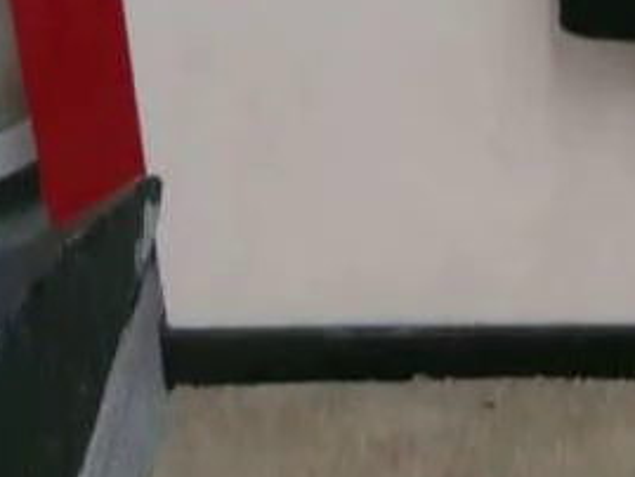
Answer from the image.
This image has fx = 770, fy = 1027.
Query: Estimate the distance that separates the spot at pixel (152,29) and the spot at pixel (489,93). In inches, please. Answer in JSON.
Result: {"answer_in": 12.0}
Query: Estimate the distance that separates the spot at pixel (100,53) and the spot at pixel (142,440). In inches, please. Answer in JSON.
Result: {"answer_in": 12.2}
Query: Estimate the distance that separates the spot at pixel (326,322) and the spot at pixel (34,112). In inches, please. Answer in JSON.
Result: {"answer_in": 14.6}
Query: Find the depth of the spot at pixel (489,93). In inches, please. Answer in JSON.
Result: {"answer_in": 27.0}
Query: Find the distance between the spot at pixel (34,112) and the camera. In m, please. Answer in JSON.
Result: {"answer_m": 0.877}
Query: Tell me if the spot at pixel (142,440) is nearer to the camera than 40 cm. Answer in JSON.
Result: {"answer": false}
